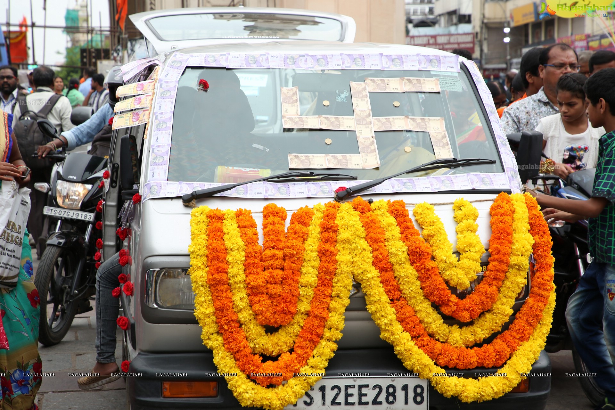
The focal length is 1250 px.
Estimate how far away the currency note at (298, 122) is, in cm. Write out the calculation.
Endpoints: (282, 122), (318, 122)
Real size ≈ 18.8 cm
Size in the image = 318 − 282 = 36 px
Depth = focal length × real size ÷ size in the image = 1250 × 18.8 ÷ 36 = 652.8 cm
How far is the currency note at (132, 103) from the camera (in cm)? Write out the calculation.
Endpoints: (115, 105), (151, 100)
Real size ≈ 19.8 cm
Size in the image = √((151 − 115)² + (105 − 100)²) = 36 px
Depth = focal length × real size ÷ size in the image = 1250 × 19.8 ÷ 36 = 687.5 cm
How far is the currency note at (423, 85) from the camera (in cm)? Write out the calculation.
Endpoints: (403, 84), (439, 85)
Real size ≈ 19.7 cm
Size in the image = √((439 − 403)² + (85 − 84)²) = 36 px
Depth = focal length × real size ÷ size in the image = 1250 × 19.7 ÷ 36 = 684.0 cm
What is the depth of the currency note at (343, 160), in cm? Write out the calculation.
Endpoints: (326, 161), (361, 161)
Real size ≈ 17.7 cm
Size in the image = 361 − 326 = 35 px
Depth = focal length × real size ÷ size in the image = 1250 × 17.7 ÷ 35 = 632.1 cm
